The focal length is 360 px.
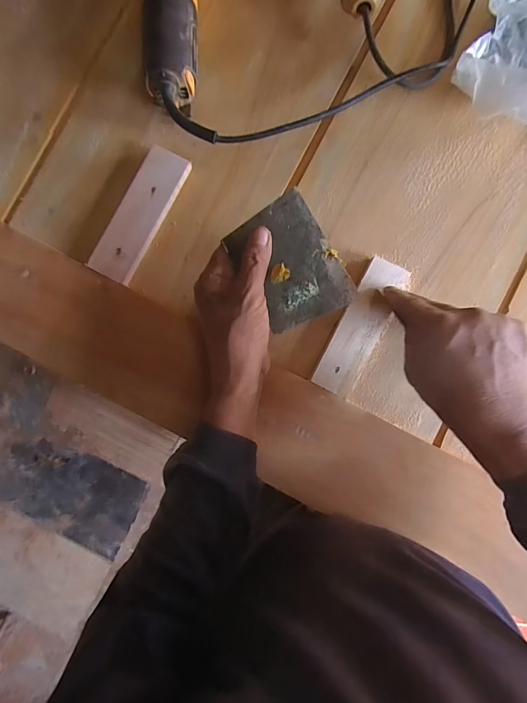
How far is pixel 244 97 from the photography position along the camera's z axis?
0.406 metres

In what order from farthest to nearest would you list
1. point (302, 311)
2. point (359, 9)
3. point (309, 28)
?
point (309, 28) > point (359, 9) > point (302, 311)

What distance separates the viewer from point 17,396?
1265 millimetres

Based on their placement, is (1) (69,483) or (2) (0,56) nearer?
(2) (0,56)

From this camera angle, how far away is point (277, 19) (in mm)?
412

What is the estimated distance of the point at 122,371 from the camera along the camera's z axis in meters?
0.382

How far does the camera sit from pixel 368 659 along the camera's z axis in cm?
21.8

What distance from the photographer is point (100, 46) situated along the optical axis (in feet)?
1.355

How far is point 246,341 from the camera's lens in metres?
0.310

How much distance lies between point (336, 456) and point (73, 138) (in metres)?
0.456

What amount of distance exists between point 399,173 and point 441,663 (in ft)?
1.398

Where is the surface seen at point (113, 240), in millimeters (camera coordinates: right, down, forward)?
(-161, -119, 384)

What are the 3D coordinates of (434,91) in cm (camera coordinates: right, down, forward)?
(19.0, -28.8, 39.8)

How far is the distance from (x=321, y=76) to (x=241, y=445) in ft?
1.363

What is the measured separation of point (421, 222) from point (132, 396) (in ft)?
1.207

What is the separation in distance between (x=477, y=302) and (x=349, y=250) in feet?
0.491

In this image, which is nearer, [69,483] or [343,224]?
[343,224]

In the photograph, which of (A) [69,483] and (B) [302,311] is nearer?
(B) [302,311]

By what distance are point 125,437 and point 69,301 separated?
1.045 metres

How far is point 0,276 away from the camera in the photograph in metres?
0.381

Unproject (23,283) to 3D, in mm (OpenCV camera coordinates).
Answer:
(-253, -72, 378)

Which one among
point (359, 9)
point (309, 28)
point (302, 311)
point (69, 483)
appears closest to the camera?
point (302, 311)

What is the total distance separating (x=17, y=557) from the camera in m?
1.278
